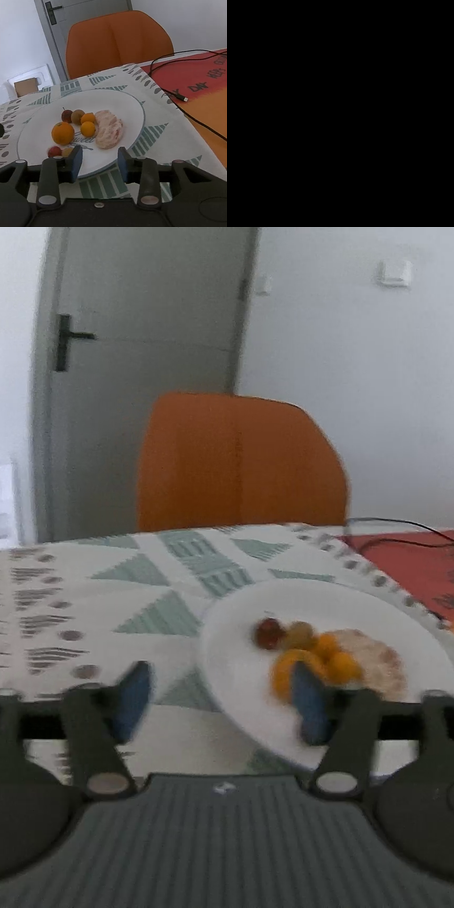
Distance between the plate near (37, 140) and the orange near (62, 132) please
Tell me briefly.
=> ~5.3 cm
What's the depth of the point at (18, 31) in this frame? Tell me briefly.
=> 135.6 cm or so.
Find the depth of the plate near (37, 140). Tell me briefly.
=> Around 27.6 cm.
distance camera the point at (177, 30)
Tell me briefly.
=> Around 101.3 cm.
